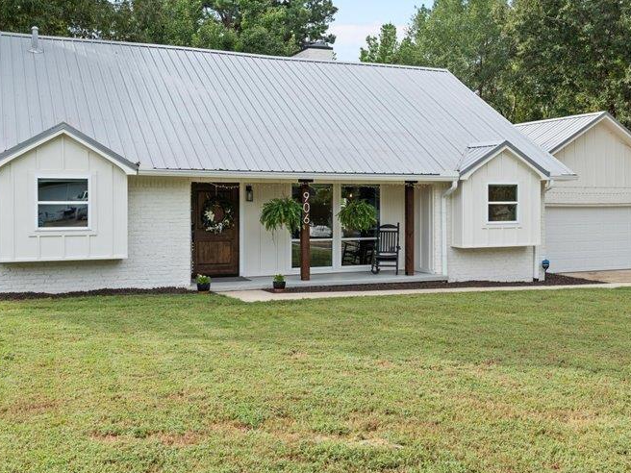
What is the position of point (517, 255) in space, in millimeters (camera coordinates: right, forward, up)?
(4528, 15589, -423)

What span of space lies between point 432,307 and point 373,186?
5047mm

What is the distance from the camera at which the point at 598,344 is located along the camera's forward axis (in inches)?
327

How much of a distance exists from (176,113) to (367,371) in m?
9.51

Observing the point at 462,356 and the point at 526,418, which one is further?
the point at 462,356

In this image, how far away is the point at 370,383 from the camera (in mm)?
6549

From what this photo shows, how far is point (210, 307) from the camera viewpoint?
1127cm

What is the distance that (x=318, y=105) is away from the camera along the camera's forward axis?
54.7 ft

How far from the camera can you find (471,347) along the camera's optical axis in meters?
8.16

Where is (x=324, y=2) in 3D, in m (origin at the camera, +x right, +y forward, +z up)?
(0.57, 41.91, 14.05)

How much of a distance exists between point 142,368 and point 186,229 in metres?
6.75

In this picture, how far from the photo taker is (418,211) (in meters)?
16.2

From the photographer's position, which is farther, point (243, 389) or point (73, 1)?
point (73, 1)

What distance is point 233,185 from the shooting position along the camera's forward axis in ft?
49.0

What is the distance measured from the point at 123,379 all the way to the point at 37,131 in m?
7.88

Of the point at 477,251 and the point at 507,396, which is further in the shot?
the point at 477,251

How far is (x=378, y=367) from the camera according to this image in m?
7.16

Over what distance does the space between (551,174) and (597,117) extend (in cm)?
387

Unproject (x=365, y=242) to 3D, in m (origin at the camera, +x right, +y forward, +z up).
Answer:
(1.15, 16.09, -0.14)

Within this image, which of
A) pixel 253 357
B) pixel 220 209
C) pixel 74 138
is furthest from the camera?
pixel 220 209

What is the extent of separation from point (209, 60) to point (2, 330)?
10.2 m

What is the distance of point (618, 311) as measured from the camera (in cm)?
1101

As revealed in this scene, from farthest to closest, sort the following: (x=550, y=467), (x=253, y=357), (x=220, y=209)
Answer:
(x=220, y=209)
(x=253, y=357)
(x=550, y=467)
